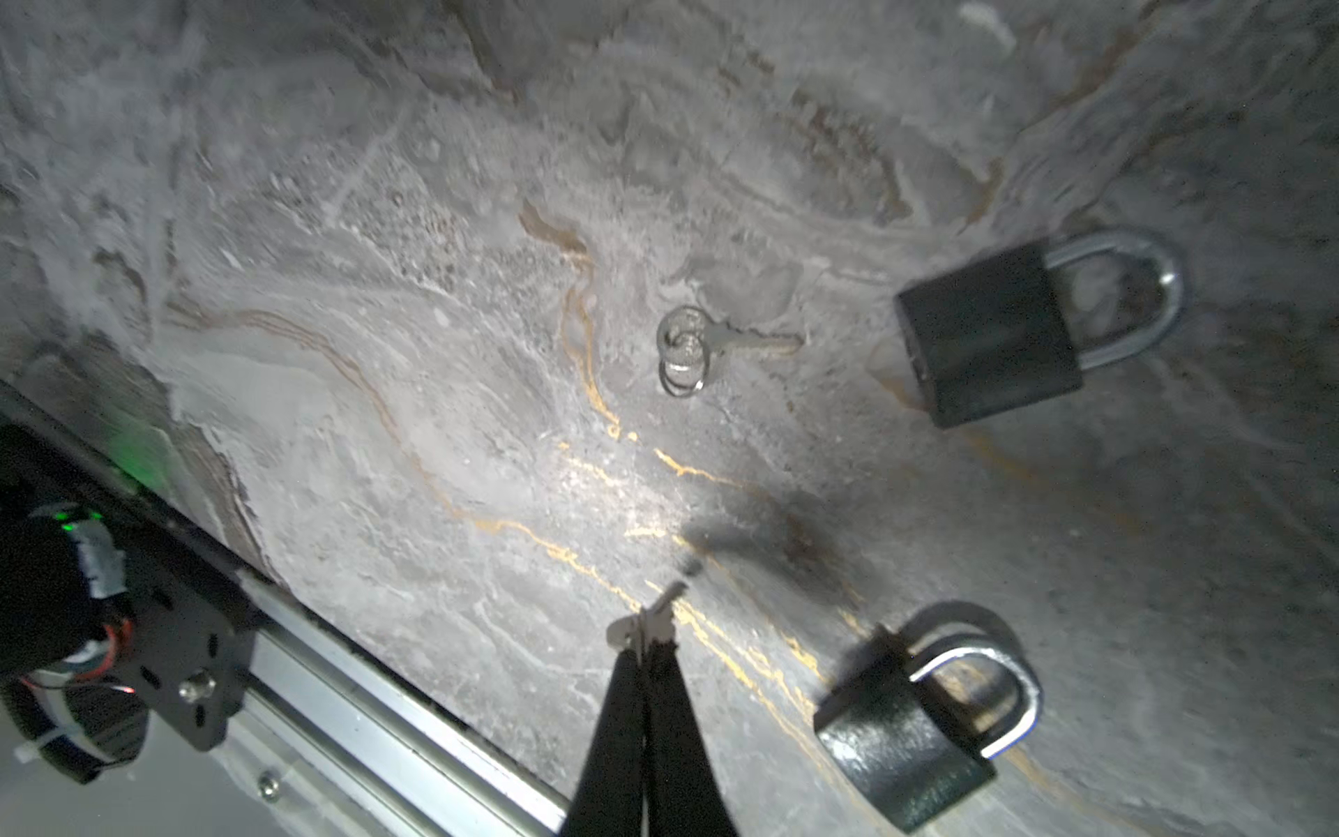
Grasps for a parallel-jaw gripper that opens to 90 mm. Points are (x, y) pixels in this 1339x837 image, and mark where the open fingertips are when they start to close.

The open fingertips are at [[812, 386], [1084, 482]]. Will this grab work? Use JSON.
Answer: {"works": false, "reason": "slips"}

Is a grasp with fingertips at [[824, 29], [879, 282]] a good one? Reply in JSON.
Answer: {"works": false, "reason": "misses"}

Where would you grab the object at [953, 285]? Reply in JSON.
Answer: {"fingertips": [[863, 377], [1103, 295]]}

